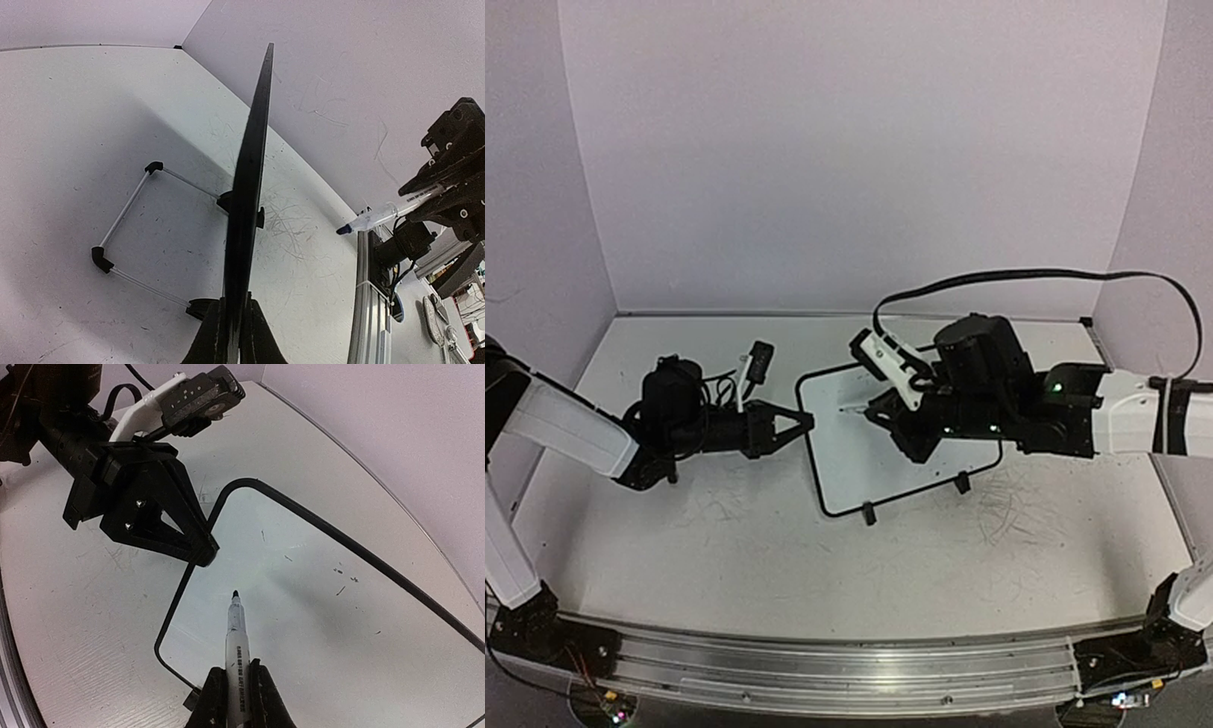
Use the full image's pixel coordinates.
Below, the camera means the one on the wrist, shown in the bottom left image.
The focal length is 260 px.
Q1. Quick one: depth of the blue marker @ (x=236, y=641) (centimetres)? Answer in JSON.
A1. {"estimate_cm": 10.3}

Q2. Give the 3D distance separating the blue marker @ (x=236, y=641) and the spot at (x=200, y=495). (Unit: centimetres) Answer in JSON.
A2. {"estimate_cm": 33.2}

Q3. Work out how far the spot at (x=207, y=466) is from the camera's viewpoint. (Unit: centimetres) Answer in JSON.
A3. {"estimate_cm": 44.4}

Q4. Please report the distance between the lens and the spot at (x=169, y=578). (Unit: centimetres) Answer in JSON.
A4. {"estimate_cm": 32.9}

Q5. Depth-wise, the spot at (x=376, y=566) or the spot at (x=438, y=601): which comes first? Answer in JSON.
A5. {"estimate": "spot at (x=376, y=566)"}

